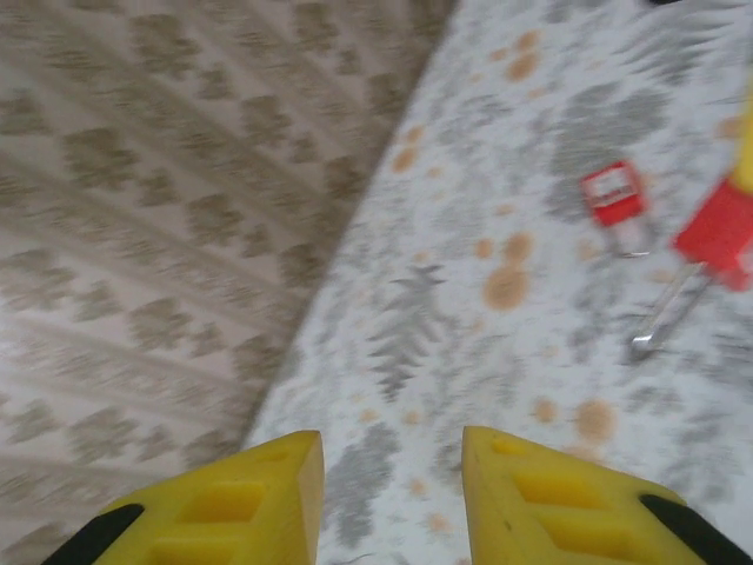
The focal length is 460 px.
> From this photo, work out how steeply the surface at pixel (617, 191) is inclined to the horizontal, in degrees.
2
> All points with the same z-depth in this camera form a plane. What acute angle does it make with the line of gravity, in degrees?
40
